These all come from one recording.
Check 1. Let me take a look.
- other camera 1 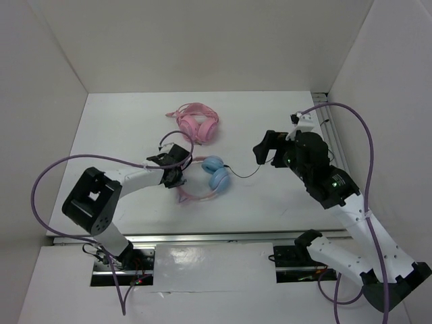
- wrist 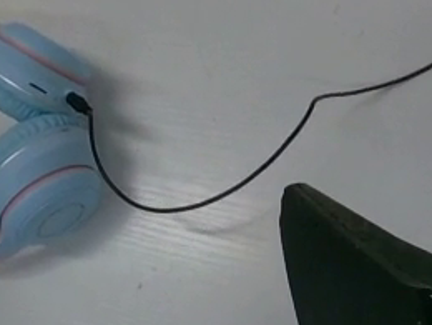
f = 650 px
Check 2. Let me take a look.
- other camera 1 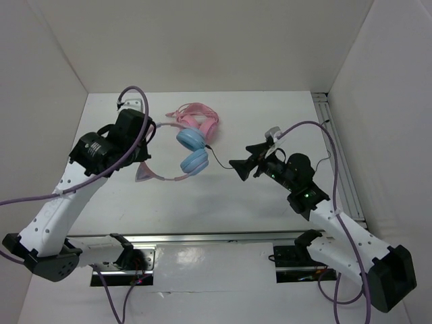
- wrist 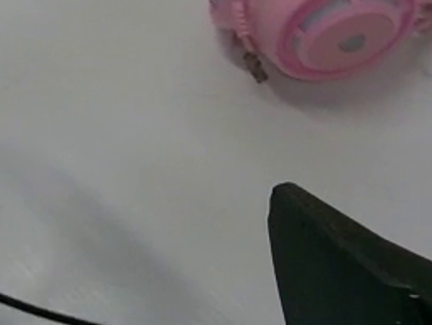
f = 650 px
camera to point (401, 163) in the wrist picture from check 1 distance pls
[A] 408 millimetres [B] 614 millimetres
[A]
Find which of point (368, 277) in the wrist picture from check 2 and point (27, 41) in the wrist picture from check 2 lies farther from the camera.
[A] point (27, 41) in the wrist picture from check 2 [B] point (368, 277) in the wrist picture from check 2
[A]
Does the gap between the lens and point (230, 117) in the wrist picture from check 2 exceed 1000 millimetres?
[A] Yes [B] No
[B]
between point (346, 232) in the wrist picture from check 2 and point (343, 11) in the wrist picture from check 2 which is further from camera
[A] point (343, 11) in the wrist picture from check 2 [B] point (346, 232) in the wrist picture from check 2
[A]
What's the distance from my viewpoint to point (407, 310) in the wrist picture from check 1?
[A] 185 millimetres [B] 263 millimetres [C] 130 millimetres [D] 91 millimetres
[D]
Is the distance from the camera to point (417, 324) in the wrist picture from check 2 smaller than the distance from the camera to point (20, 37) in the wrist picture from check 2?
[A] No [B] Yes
[B]
